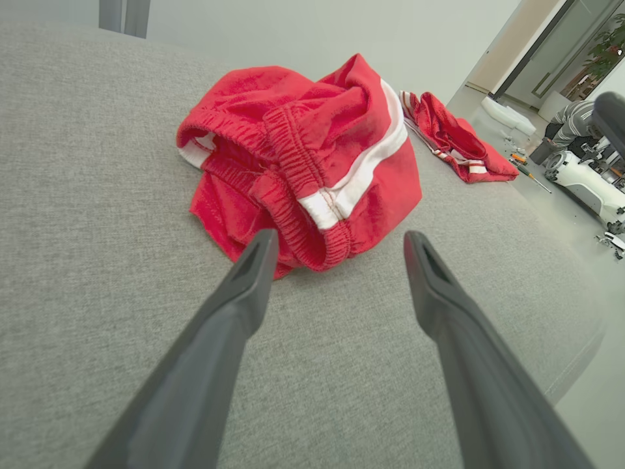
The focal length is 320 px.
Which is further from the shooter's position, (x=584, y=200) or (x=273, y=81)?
(x=584, y=200)

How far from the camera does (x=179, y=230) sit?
0.597ft

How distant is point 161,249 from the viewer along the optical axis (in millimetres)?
171

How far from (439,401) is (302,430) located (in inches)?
3.79

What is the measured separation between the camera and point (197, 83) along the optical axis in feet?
0.981

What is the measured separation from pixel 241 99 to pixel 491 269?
27.9 cm

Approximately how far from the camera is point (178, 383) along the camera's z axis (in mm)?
58

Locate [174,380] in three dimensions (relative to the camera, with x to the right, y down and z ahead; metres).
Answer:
(-0.025, 0.026, 0.058)

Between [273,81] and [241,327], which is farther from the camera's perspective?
[273,81]

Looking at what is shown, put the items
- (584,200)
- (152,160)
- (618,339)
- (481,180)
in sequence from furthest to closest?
(584,200) > (618,339) > (481,180) > (152,160)

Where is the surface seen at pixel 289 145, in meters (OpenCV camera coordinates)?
(-0.011, -0.044, 0.154)

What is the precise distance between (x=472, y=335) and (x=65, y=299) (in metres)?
0.158

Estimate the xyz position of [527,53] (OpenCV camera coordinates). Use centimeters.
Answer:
(245.2, -207.3, 334.2)

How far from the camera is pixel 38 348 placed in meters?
0.126

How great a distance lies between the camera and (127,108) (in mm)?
231

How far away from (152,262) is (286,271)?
70 millimetres

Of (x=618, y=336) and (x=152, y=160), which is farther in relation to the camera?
(x=618, y=336)

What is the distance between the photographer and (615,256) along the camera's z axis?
1653 millimetres

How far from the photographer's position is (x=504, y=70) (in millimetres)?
3539

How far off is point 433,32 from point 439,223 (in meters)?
0.787

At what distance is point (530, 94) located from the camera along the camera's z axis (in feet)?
12.648

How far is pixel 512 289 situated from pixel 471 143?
214 mm

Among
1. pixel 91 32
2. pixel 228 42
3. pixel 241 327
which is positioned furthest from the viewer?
pixel 228 42
